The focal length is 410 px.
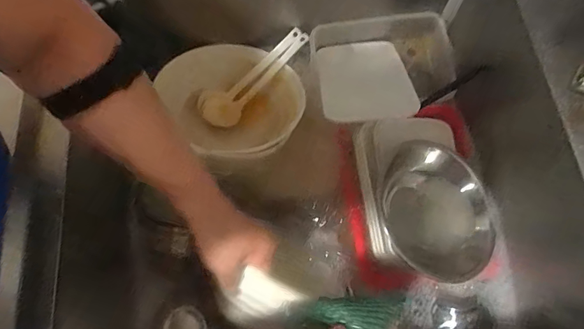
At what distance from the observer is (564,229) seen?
57.3 centimetres

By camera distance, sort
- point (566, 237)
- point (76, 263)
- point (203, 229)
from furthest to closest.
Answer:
point (566, 237)
point (76, 263)
point (203, 229)

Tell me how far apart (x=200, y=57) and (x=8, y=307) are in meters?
0.443

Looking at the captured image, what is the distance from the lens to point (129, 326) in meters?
0.503

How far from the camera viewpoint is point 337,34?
68.4 centimetres

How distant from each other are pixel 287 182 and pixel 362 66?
0.223 m

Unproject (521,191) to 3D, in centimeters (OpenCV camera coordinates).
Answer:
(34.2, 4.0, 61.3)

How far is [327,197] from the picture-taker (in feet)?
2.031

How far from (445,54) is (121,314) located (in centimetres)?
59.2

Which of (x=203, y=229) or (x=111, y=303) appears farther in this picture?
(x=111, y=303)

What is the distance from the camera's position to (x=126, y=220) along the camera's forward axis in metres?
0.530

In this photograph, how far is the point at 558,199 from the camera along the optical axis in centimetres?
57.5

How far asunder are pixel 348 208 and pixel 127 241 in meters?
0.307

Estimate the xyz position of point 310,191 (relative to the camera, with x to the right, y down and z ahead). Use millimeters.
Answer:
(28, 41, 627)

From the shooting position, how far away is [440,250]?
0.576 metres

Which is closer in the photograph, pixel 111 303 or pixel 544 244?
pixel 111 303

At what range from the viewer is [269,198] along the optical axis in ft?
2.098

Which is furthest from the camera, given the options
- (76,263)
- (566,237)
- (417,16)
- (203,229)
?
(417,16)

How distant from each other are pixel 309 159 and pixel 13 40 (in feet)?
1.362

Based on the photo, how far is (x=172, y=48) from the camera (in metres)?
0.650

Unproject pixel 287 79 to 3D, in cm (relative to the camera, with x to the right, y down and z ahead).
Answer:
(-0.7, -13.9, 67.0)

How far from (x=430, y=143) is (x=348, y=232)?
0.173 metres

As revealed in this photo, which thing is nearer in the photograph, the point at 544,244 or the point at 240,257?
the point at 240,257
